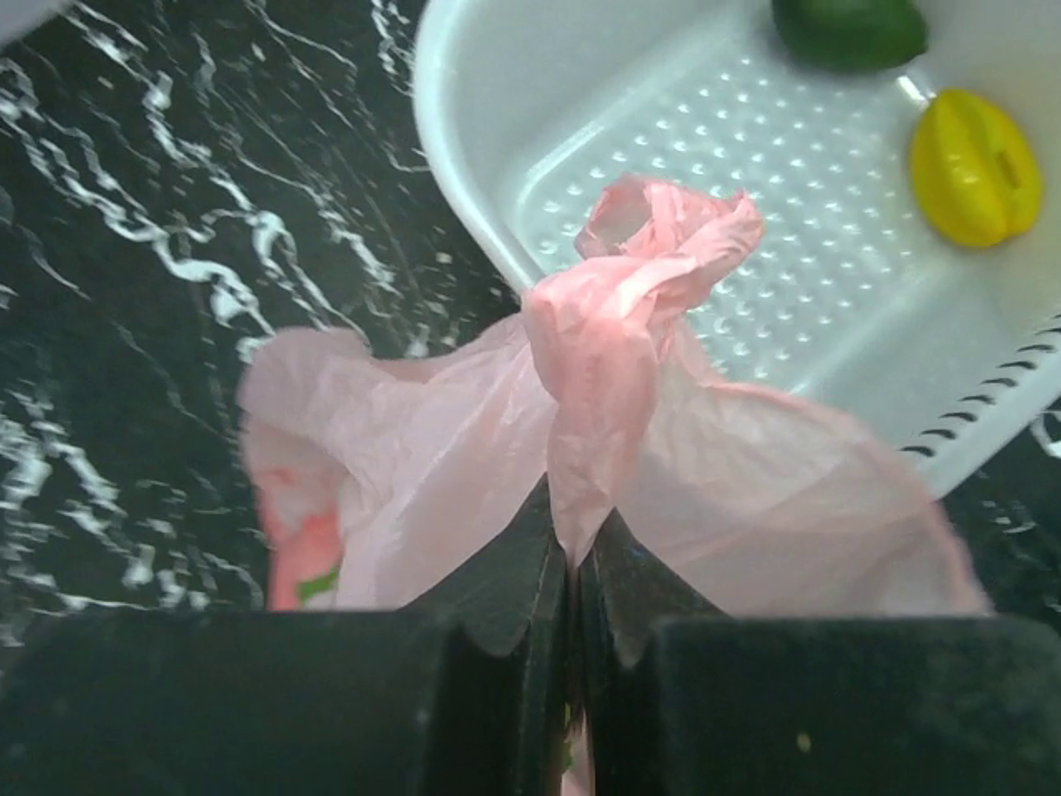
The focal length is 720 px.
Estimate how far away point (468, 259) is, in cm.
42.0
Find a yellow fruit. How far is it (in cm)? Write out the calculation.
Location: (975, 166)
Edge pixels: (934, 98), (1005, 239)
Span in the image = sqrt((1005 - 934)^2 + (239 - 98)^2) = 158 px
Physical span: about 9.6 cm
Depth = focal length * physical span / span in the image = 720 * 9.6 / 158 = 43.7 cm
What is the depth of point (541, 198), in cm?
42.5
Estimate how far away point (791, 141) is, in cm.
44.8
